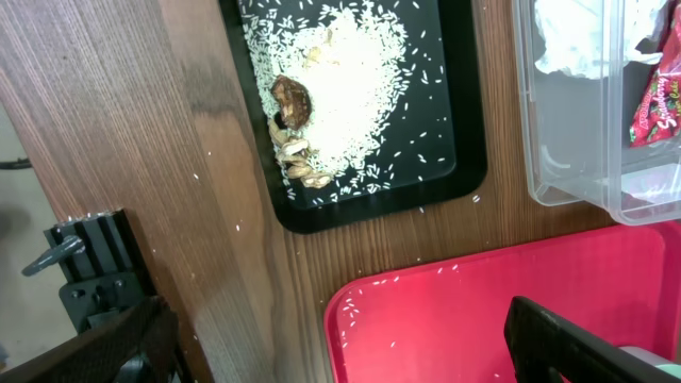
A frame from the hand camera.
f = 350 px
how far away is the point at (346, 360) from the camera in this shot
Options: 253.2 cm | 71.5 cm | 134.6 cm | 38.0 cm
38.0 cm
What's the distance from my viewpoint to the point at (367, 35)?
Options: 46.9 cm | 30.3 cm
30.3 cm
What depth would a depth sensor at the camera report for the point at (644, 257)?
Options: 40.1 cm | 83.8 cm
40.1 cm
